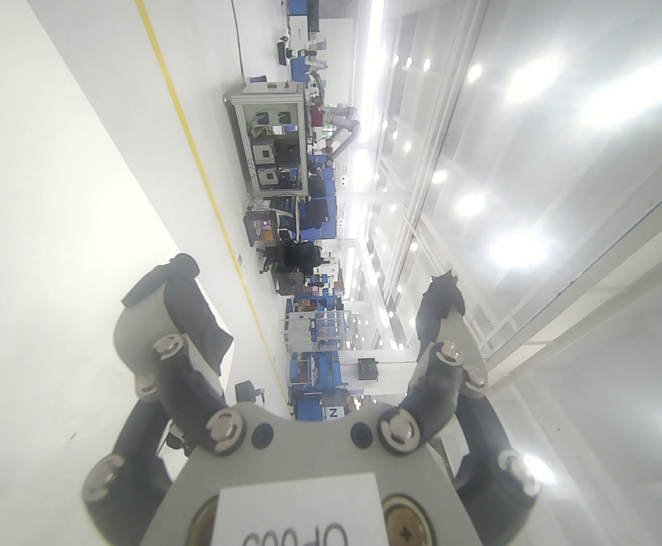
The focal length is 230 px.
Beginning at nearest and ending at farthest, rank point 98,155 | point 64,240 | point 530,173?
point 64,240
point 98,155
point 530,173

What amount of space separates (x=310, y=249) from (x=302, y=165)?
1559mm

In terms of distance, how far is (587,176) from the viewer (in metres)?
3.220

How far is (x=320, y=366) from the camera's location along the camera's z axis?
7.076 m

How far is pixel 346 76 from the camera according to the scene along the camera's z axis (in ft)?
20.041

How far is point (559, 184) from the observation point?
11.677 feet

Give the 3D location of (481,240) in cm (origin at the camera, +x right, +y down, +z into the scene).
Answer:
(356.2, -66.8, 503.2)

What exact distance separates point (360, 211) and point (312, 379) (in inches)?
207.57

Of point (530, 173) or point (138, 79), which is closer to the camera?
point (138, 79)

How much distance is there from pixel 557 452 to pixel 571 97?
587.3 cm

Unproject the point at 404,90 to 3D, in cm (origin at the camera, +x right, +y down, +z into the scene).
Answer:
(243.8, -510.4, 652.4)

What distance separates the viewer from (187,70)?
1.906m

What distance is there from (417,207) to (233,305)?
5.936 metres

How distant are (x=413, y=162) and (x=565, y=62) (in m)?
3.362

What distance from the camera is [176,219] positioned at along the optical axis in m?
1.705

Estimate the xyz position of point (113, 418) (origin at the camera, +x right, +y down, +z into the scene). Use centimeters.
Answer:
(-33.6, 24.0, 37.7)

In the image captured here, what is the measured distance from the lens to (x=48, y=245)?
0.955 feet

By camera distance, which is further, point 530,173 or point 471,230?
point 471,230

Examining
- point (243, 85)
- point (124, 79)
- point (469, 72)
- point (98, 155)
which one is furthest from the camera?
point (469, 72)

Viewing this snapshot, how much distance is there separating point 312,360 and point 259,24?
7.732m

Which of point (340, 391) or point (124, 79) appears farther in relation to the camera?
point (340, 391)

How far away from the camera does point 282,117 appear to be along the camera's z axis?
2916 millimetres

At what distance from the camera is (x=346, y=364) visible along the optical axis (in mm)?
7403
